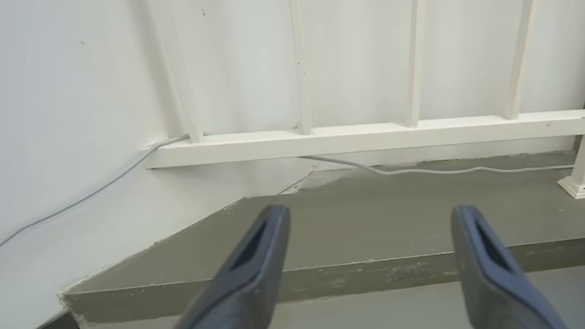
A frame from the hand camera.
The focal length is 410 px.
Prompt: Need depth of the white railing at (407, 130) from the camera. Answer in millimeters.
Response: Around 725 millimeters.

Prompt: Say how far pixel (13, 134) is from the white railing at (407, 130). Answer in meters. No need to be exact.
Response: Around 0.59 meters, point to point.

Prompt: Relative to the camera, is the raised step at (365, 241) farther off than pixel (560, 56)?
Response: No.

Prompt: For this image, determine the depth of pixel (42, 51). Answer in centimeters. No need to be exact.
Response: Close to 60 centimeters.

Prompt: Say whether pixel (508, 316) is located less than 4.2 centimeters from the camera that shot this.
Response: No.

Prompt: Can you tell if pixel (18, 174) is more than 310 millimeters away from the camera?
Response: Yes.

